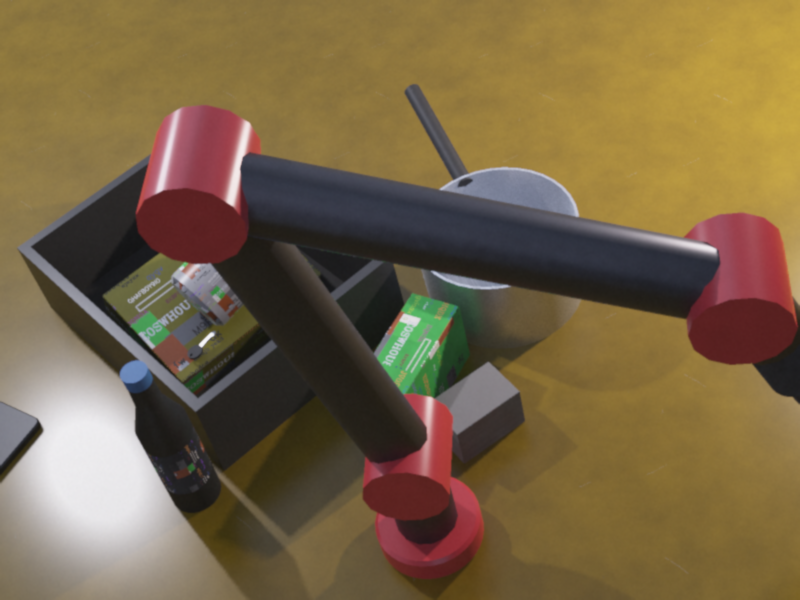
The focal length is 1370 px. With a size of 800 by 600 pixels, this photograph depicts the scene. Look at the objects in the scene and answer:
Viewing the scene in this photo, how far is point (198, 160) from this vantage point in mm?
1083

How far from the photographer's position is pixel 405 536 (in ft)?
4.849

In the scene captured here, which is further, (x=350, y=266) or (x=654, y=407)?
(x=350, y=266)

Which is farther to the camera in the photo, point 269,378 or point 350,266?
point 350,266

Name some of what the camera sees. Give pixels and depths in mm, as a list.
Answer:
- block [481, 410]: 1548 mm
- key [198, 349]: 1658 mm

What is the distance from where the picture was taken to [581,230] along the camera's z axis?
1.135 metres

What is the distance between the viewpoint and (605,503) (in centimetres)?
150.9

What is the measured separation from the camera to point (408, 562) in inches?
57.76

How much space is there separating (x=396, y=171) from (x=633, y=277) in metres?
0.821

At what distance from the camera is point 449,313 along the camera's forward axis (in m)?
1.604

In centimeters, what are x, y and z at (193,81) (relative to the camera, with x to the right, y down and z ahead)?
(-32.0, -33.8, 212.7)

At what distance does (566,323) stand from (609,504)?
0.868 ft

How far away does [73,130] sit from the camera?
210.1cm

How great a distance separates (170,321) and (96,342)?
0.133 metres

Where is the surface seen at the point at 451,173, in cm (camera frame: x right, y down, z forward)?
(6.5, -15.9, 173.0)

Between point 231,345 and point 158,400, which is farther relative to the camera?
point 231,345

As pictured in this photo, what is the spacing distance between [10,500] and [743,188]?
3.277 feet

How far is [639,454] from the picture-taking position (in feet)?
5.060
